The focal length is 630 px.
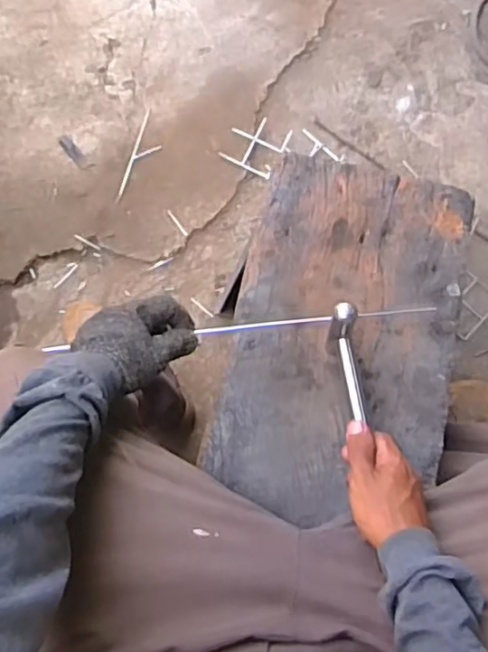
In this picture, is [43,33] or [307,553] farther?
[43,33]

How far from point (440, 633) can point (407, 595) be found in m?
0.040

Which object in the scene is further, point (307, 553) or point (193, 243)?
point (193, 243)

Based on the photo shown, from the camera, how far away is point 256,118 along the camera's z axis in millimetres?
1257

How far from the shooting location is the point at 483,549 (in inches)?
21.86

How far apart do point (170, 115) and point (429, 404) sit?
84.1 centimetres

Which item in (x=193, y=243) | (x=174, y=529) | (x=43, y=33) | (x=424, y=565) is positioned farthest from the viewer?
(x=43, y=33)

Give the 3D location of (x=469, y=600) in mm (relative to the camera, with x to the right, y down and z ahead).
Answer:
(182, 221, 507)

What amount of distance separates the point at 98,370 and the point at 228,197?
72.5 cm

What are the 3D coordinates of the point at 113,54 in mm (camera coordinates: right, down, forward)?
(-265, -551, 1297)

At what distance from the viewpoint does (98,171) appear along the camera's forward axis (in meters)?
1.213

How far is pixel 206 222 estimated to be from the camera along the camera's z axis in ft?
3.909

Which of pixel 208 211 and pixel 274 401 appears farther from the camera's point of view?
pixel 208 211

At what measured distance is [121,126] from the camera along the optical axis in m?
1.245

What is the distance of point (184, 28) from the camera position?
131.8 centimetres

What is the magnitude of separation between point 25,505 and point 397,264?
0.495 m

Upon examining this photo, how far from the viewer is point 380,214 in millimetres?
753

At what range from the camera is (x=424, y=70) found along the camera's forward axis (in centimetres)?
128.9

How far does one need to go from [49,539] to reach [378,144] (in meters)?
1.032

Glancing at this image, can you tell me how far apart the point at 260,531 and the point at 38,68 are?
109.2 cm

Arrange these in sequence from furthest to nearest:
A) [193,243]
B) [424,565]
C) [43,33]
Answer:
[43,33] → [193,243] → [424,565]

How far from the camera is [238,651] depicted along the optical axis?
1.637ft

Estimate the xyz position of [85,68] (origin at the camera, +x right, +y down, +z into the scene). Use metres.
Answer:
(-0.319, -0.518, 1.285)
